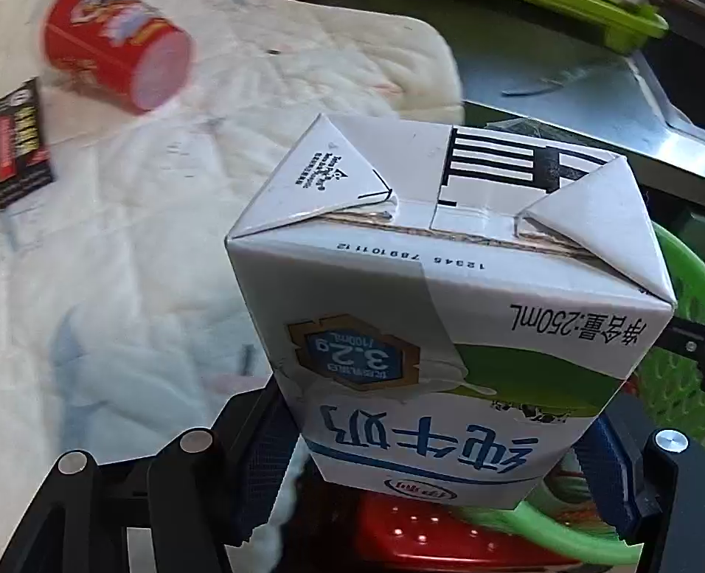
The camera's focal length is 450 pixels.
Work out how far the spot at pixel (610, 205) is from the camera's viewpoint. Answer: The spot at pixel (610, 205) sits 64 millimetres from the camera.
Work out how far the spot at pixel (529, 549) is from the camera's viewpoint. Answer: The spot at pixel (529, 549) sits 398 millimetres from the camera.
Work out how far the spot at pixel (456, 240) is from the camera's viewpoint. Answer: The spot at pixel (456, 240) sits 63 millimetres from the camera.
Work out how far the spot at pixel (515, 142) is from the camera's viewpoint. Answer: The spot at pixel (515, 142) sits 79 millimetres from the camera.
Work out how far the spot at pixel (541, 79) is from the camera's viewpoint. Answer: The spot at pixel (541, 79) sits 364 millimetres from the camera.
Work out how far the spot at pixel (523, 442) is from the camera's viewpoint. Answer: The spot at pixel (523, 442) sits 88 millimetres from the camera.
